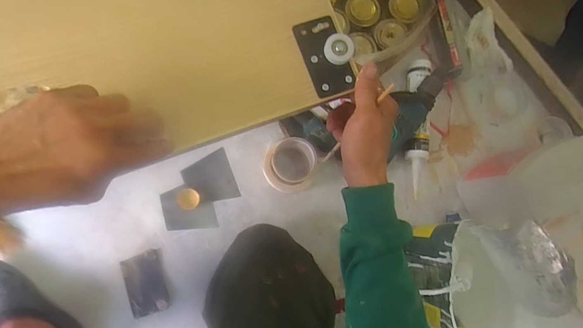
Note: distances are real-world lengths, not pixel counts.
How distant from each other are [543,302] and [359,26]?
1.837 feet

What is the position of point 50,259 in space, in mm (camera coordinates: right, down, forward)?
(-471, 186, 630)

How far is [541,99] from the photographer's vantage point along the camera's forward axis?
74.4 cm

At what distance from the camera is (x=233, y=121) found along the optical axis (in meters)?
0.329

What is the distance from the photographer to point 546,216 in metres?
0.554

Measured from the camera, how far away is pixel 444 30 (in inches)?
28.16

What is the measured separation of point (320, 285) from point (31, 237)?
56.4cm

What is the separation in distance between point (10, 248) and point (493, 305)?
883 mm

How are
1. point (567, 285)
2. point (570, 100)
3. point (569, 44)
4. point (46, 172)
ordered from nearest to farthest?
point (46, 172)
point (567, 285)
point (570, 100)
point (569, 44)

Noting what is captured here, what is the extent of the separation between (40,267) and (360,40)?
2.535ft

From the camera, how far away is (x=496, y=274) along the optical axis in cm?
51.9

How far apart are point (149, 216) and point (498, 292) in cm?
64.0

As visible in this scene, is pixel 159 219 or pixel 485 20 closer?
pixel 159 219

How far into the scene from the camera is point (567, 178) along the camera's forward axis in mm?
514

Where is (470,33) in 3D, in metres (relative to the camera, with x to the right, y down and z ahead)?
(0.410, -0.298, 0.737)

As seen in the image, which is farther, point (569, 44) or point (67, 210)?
point (569, 44)

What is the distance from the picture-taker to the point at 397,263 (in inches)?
12.35

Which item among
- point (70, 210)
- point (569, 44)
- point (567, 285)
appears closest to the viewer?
point (567, 285)

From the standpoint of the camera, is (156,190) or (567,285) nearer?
(567,285)

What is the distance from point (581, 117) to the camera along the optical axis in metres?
0.712

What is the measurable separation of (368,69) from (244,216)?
43.7 centimetres

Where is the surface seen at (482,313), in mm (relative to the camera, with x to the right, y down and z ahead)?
(324, 254, 549)

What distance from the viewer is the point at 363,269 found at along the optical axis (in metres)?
0.329
